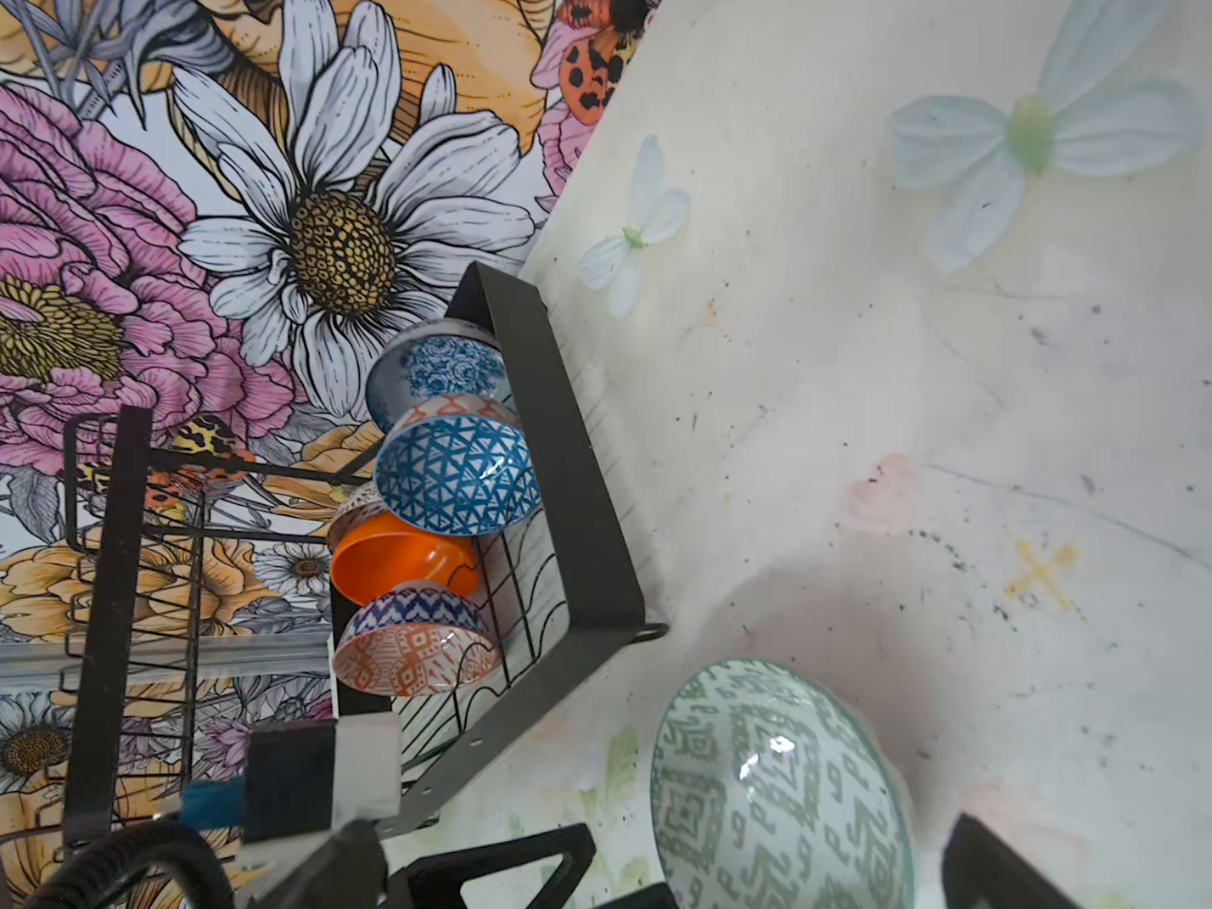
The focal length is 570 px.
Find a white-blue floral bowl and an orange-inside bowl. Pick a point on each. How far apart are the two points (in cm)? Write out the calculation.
White-blue floral bowl: at (780, 828), depth: about 25.9 cm
Orange-inside bowl: at (389, 552), depth: about 46.7 cm
Offset across the image: about 29.5 cm
Depth offset = 46.7 - 25.9 = 20.8 cm
Total distance = sqrt(offset across the image^2 + depth offset^2) = sqrt(29.5^2 + 20.8^2) = 36.1 cm
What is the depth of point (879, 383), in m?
0.25
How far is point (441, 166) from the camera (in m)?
0.44
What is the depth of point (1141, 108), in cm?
19.3
